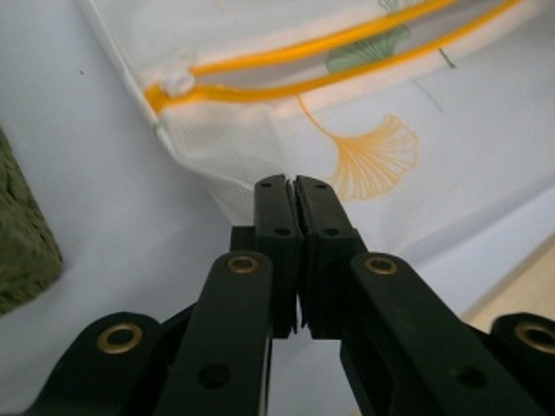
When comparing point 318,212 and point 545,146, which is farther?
point 545,146

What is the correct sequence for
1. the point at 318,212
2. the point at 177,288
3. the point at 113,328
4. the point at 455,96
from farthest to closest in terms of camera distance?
the point at 455,96, the point at 177,288, the point at 318,212, the point at 113,328

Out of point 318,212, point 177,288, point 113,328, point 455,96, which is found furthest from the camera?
point 455,96

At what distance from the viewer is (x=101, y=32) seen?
16.4 centimetres

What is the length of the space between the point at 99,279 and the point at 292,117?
0.334 feet

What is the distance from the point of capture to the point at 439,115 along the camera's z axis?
18.6 cm

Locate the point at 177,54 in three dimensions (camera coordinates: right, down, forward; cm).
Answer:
(-4.4, -6.8, 16.5)

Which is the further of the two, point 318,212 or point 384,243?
point 384,243

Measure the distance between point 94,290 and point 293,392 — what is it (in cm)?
7.4

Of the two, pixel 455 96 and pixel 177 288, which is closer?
pixel 177 288

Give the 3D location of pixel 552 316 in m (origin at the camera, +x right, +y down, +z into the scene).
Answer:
(0.118, 0.047, 0.165)

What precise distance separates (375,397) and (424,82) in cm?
16.9

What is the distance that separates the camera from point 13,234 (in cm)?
9.1

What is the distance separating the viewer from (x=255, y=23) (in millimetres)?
180

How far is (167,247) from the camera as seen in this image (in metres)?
0.133

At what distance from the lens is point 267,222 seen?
85 mm

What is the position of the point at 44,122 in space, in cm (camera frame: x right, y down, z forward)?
(-9.3, -3.4, 14.6)

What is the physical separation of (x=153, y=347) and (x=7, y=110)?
5.47 inches

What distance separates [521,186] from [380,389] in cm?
15.3

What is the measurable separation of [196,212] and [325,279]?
7.3 centimetres

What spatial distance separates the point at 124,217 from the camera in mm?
136

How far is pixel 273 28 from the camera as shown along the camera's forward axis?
18.1cm

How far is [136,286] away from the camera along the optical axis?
12.5 cm
